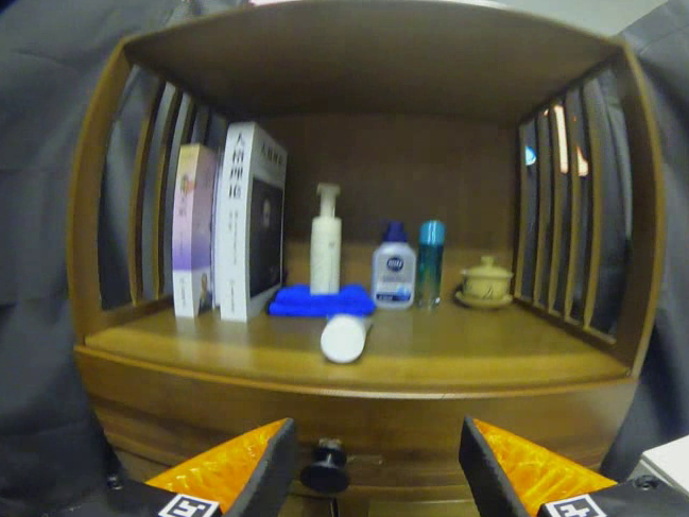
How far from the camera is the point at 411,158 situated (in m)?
0.575

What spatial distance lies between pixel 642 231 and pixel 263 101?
55.9 centimetres

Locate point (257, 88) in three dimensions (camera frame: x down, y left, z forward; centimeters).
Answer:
(-29.7, 13.9, 46.1)

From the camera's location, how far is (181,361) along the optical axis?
0.864 ft

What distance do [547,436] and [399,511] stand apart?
14.9 cm

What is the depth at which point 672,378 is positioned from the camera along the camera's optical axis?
55.2 centimetres

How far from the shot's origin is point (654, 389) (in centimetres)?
59.4

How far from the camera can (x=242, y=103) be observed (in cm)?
51.6

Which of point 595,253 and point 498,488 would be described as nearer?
point 498,488

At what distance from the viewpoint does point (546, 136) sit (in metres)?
0.433

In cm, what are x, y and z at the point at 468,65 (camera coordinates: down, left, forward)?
(-28.8, -14.6, 35.8)

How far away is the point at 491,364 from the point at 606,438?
0.478 feet

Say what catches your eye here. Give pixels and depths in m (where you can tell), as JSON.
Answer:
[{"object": "dark round knob", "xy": [326, 470]}, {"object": "white cylinder", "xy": [344, 338], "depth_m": 0.274}, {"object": "small bottle", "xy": [393, 269], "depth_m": 0.475}, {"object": "white pump bottle", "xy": [326, 242], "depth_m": 0.492}, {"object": "lidded cup", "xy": [485, 282], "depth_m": 0.472}, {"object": "blue cloth", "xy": [321, 300], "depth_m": 0.436}]

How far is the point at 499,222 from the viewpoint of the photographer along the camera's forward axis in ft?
1.841

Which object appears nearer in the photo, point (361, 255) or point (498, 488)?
point (498, 488)

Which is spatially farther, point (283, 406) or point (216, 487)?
point (283, 406)

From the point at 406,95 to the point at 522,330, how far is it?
423 millimetres

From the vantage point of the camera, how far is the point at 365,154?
22.95 inches
